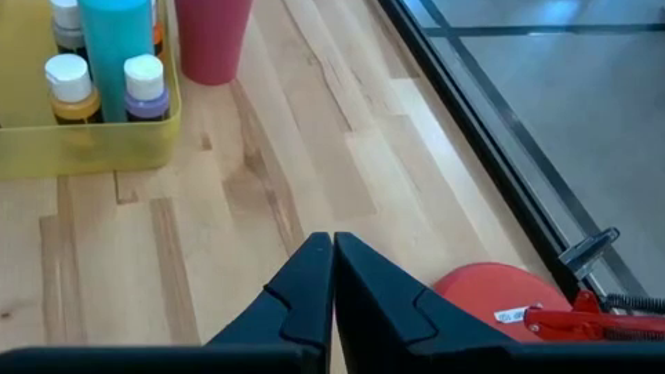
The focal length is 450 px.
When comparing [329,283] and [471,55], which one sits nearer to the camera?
[329,283]

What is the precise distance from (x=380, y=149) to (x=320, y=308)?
397mm

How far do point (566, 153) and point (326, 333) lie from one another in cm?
206.5

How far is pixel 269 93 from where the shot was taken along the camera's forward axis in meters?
0.464

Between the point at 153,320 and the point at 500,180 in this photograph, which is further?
the point at 500,180

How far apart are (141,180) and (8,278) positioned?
11.9 cm

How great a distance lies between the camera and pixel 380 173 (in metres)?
0.442

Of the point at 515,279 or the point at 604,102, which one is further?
the point at 604,102

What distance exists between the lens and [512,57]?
218.6 centimetres

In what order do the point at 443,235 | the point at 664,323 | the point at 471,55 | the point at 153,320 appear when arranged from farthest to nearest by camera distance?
the point at 471,55
the point at 443,235
the point at 153,320
the point at 664,323

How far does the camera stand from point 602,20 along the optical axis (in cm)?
262.2

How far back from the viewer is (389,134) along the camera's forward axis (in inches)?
18.67

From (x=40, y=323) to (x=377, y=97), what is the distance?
379mm

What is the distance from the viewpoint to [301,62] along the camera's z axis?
0.503m

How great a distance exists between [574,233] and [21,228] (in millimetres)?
1726

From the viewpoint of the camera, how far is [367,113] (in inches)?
19.05

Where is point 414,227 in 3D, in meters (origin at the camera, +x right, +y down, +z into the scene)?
(0.074, 0.036, 0.417)

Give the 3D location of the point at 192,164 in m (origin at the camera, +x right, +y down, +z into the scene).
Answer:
(-0.125, -0.020, 0.392)

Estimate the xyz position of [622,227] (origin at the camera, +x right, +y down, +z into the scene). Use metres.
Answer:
(1.071, 0.147, 1.740)

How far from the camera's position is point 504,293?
36.9cm

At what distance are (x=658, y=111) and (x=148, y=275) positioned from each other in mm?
2591

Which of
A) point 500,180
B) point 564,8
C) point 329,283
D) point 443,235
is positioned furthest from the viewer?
point 564,8

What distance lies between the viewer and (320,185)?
416 mm
